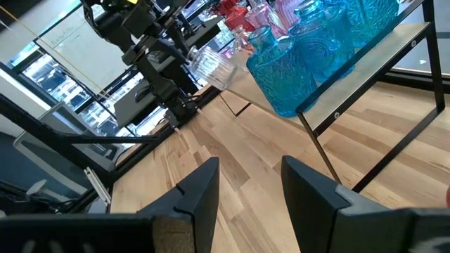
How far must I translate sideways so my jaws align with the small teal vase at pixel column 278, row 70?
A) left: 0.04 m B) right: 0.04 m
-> B
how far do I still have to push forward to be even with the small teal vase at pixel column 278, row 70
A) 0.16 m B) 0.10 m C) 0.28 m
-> A
